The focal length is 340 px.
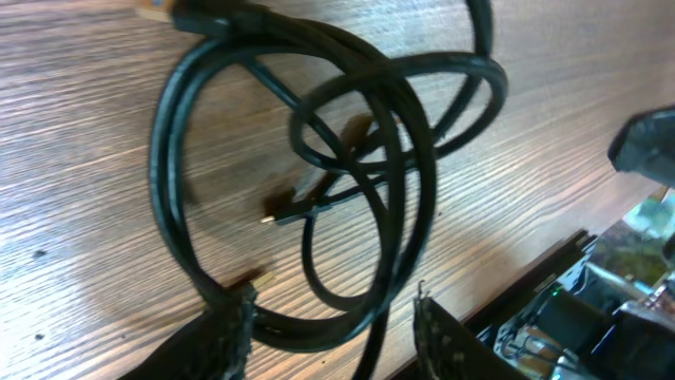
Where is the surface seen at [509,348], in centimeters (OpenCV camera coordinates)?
(21.5, 19.8, 42.6)

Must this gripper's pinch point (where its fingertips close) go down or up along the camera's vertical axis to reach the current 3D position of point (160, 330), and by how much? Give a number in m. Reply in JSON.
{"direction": "down", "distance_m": 0.035}

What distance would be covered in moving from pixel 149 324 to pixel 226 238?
5.4 centimetres

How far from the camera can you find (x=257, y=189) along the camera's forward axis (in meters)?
0.162

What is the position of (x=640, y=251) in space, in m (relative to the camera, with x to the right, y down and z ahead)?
(1.668, 0.332, 1.867)

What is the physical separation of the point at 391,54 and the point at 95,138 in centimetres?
13.3

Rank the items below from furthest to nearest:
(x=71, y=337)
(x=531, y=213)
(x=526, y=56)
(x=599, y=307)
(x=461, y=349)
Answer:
1. (x=599, y=307)
2. (x=531, y=213)
3. (x=526, y=56)
4. (x=71, y=337)
5. (x=461, y=349)

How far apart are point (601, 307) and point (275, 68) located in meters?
0.485

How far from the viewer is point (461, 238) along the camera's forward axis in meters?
0.296

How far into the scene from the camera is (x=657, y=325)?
0.348m

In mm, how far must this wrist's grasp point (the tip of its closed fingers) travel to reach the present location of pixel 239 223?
86

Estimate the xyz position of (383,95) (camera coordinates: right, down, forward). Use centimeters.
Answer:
(1.2, -2.6, 9.2)

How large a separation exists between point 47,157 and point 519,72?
0.874 feet

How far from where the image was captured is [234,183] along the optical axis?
0.154 m

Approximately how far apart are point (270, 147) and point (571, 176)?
0.364 meters

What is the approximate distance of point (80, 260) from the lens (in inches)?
5.19

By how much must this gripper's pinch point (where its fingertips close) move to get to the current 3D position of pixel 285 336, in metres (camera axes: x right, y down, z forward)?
(-0.016, 0.012, 0.012)

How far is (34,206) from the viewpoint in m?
0.116

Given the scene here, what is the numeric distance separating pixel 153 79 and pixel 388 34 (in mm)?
107

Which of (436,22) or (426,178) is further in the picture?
(436,22)

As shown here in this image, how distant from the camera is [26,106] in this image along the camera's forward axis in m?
0.104

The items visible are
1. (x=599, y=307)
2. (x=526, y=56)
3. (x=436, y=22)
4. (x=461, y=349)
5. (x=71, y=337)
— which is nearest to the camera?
(x=461, y=349)

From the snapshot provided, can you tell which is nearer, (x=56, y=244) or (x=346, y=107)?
(x=56, y=244)

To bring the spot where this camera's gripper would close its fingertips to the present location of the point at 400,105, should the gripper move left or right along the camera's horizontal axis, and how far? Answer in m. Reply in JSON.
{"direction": "right", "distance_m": 0.018}

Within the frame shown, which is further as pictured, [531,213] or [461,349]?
[531,213]

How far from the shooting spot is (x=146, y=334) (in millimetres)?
163

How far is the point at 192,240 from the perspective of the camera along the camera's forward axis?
155 millimetres
